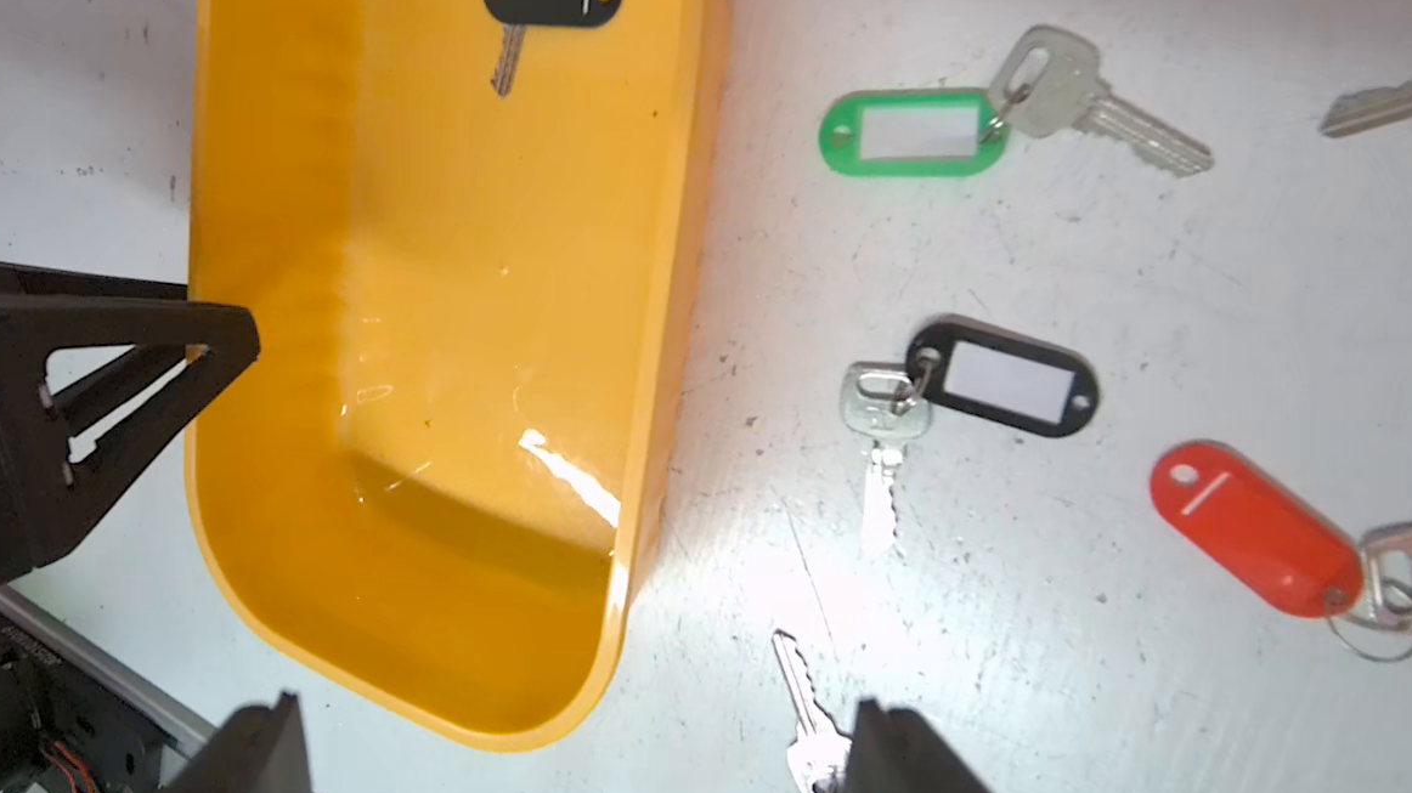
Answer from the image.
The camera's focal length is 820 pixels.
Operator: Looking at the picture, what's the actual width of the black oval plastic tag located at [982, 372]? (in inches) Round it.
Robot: 1
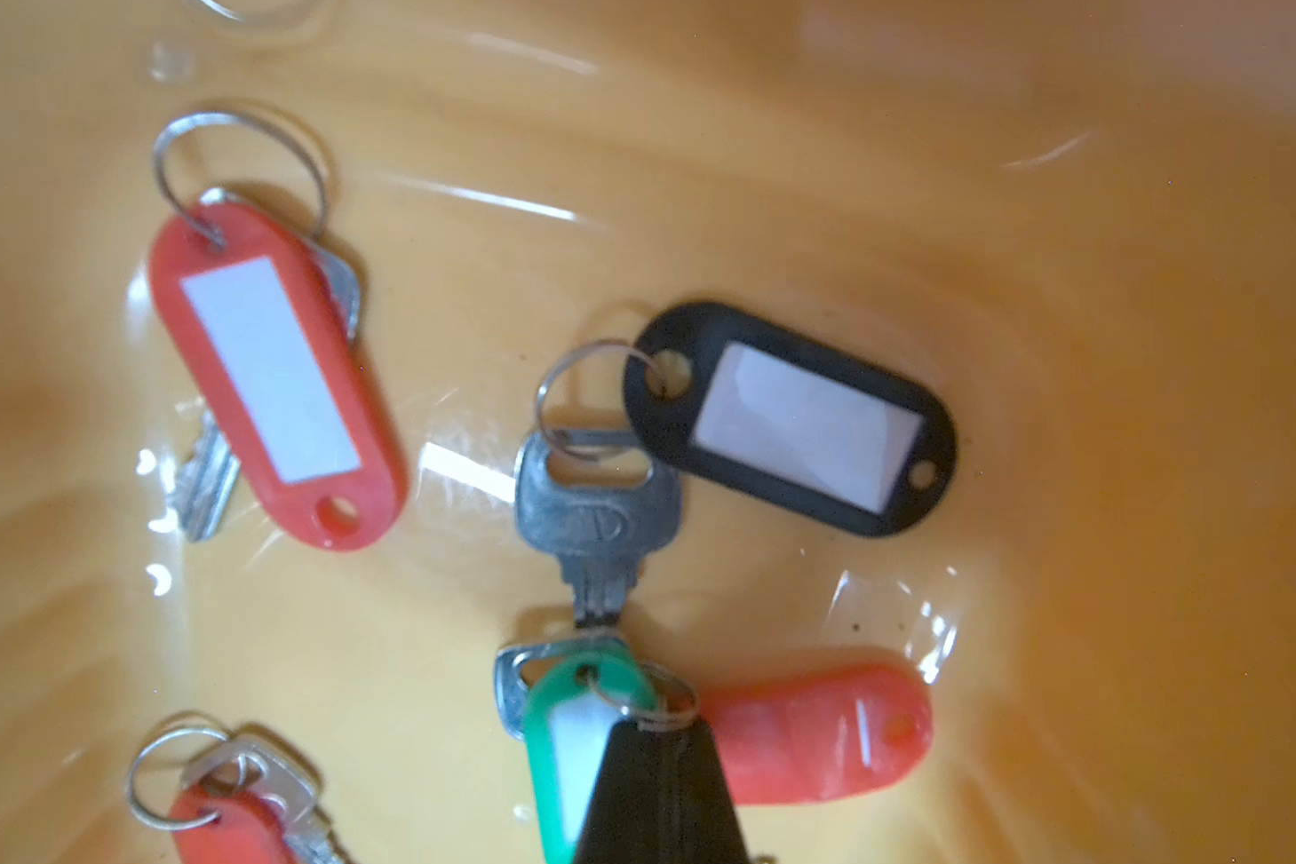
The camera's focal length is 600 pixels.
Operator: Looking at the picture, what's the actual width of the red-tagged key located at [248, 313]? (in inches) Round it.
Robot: 1
